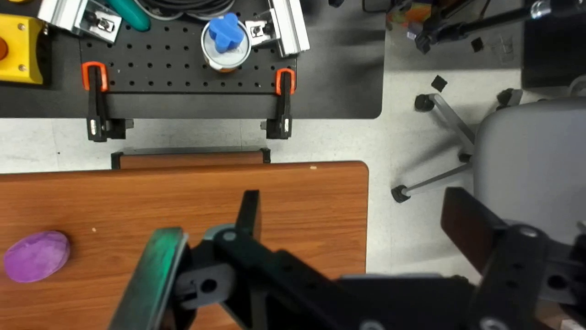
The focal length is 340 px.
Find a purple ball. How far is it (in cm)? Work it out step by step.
Location: (36, 255)
Edge pixels: (27, 236), (47, 277)
Size in the image = √((47 - 27)² + (277 - 236)²) = 46 px
Physical size ≈ 5.6 cm
Distance from the camera = focal length × physical size / size in the image = 340 × 5.6 / 46 = 41.4 cm
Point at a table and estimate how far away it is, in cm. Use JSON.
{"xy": [311, 206], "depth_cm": 52.7}
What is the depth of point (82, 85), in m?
0.469
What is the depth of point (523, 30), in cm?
141.1
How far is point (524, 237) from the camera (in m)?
0.114
